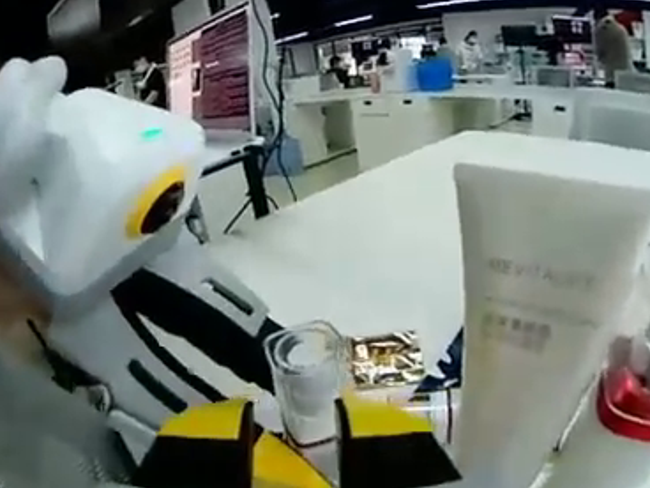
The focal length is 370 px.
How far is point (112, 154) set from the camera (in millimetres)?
90

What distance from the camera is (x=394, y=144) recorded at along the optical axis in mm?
2843

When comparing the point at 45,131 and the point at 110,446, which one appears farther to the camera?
the point at 110,446

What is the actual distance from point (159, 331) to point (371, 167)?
2.911 m

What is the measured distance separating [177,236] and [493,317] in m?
0.133

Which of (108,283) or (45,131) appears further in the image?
(108,283)

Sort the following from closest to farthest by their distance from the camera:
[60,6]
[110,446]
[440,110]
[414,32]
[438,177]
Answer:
[110,446], [438,177], [60,6], [440,110], [414,32]

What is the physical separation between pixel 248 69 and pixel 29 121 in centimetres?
52.1

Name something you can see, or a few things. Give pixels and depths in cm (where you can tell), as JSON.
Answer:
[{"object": "red-collared pump bottle", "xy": [645, 393]}, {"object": "white tube", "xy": [539, 322], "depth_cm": 9.4}]

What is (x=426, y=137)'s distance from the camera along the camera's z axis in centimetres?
260.9

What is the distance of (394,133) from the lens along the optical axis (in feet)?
9.152

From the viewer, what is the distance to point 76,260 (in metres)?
0.091

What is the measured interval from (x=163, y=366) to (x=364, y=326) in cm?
23.3

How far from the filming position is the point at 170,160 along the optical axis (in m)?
0.106

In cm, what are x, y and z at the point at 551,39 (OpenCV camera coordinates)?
(287.8, -246.9, 347.3)

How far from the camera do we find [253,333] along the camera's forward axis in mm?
163

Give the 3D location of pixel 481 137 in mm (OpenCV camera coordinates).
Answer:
(459, -305, 987)

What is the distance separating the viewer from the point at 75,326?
0.350 feet
